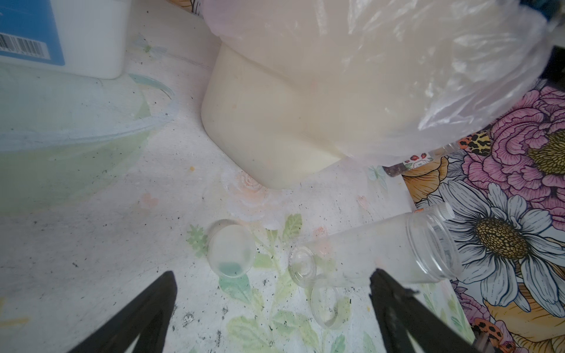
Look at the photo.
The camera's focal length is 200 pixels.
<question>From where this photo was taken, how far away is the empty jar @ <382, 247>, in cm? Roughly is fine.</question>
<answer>About 18 centimeters.</answer>
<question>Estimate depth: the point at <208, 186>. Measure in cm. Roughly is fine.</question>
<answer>The depth is 26 centimeters.</answer>
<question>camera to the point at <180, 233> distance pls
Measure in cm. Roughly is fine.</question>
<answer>I'd say 22 centimeters.</answer>
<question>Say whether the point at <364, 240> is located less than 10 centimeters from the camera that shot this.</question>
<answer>nope</answer>
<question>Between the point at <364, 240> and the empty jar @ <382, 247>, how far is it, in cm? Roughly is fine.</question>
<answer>Roughly 2 centimeters.</answer>
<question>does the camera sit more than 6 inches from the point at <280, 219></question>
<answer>yep</answer>
